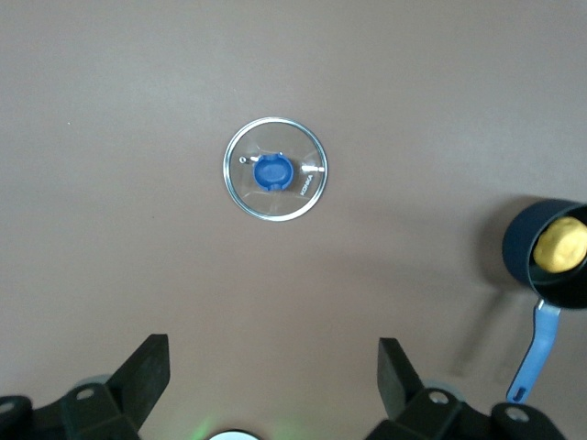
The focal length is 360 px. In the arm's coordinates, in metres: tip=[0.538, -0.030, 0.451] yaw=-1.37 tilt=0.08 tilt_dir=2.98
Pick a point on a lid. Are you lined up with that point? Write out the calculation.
Lid: pixel (276, 169)
Where the gripper would land: (298, 216)
Gap right in the picture ≈ -0.030 m
Gap up in the picture ≈ 0.082 m
Picture right, in the arm's axes = (cos(yaw), sin(yaw)) = (cos(-1.37), sin(-1.37)) = (0.199, -0.980)
Picture up, in the arm's axes = (-sin(yaw), cos(yaw)) = (0.980, 0.199)
Move = gap right · picture right + gap up · picture up = -0.030 · (0.199, -0.980) + 0.082 · (0.980, 0.199) = (0.074, 0.046) m
Target = tip + move = (0.538, -0.030) + (0.074, 0.046) = (0.612, 0.016) m
Distance to move = √(0.074² + 0.046²) = 0.087 m
Lined up (within 0.02 m)? 0.087 ≥ 0.02, so no
